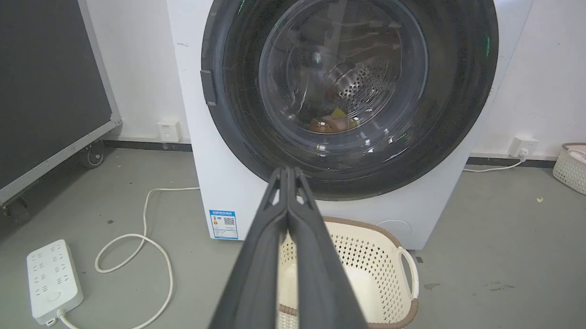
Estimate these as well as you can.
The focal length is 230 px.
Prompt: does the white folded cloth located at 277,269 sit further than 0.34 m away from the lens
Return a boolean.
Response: No white folded cloth in view, so I can't say.

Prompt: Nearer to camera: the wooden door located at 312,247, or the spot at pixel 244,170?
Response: I don't see any wooden door in this image.

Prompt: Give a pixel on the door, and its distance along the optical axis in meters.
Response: 349,84, 0.47 m

